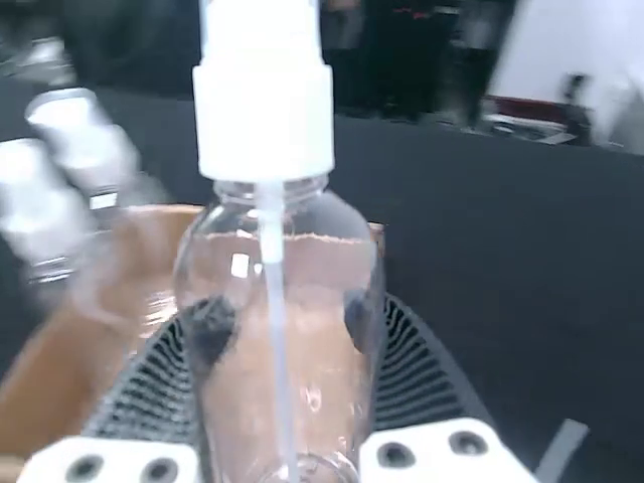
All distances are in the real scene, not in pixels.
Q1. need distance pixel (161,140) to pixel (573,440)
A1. 0.382 meters.

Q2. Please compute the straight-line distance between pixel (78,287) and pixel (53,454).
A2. 0.134 meters.

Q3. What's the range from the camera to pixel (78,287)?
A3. 0.194 meters.

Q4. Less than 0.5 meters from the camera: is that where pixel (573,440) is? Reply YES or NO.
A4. YES.

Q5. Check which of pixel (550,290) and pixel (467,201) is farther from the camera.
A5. Pixel (467,201).

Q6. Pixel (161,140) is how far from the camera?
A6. 0.420 meters.

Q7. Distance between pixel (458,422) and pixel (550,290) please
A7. 0.253 meters.

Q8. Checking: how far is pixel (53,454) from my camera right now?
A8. 0.075 meters.

